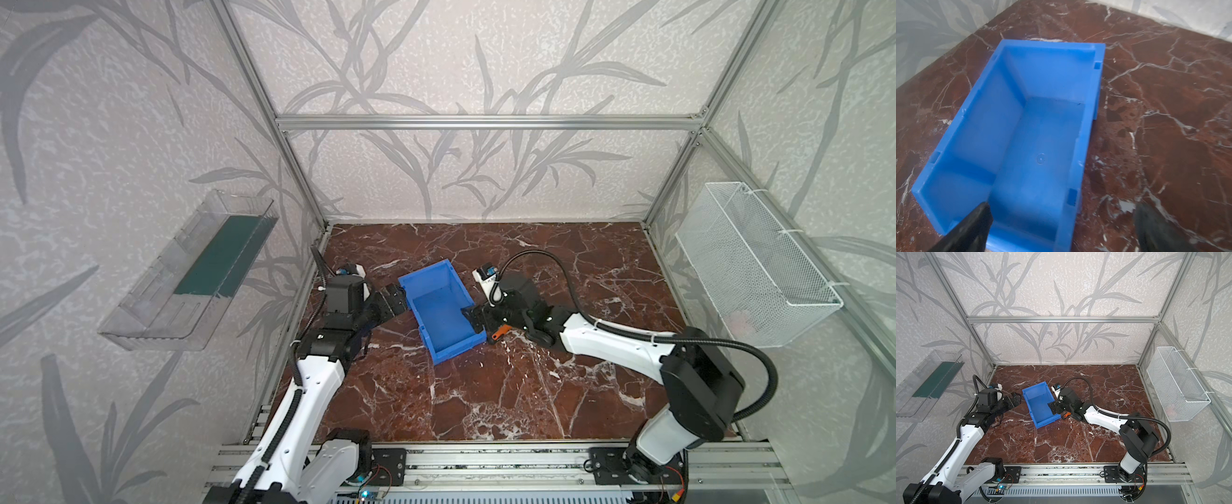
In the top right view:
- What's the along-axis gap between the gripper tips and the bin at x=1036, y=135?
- Roughly 0.173 m.
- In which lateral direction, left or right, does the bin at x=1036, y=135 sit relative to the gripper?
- Left.
